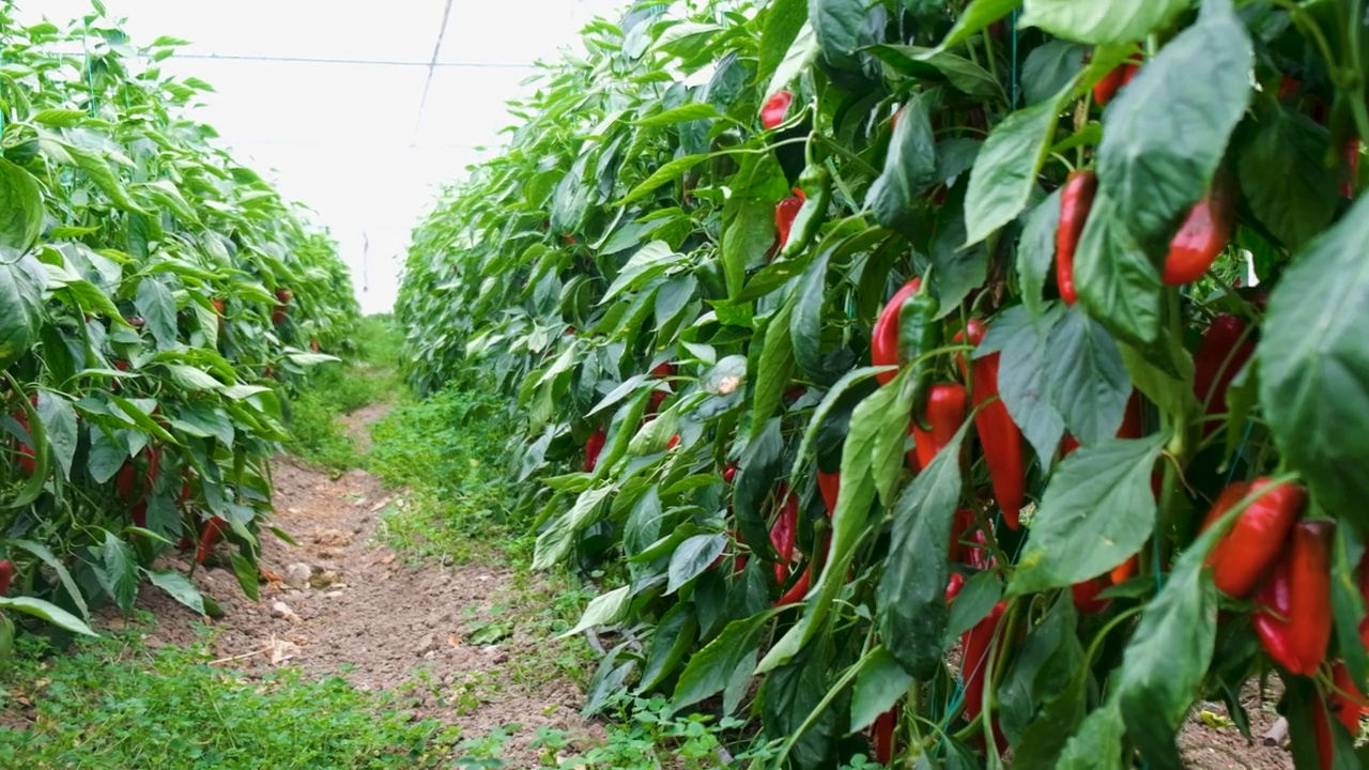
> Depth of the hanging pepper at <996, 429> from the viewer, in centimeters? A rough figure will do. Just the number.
117
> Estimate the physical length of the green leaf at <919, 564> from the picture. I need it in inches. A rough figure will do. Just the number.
7
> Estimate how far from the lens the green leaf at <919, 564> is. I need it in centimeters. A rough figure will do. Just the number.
114
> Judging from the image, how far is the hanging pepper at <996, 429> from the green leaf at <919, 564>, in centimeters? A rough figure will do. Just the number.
12
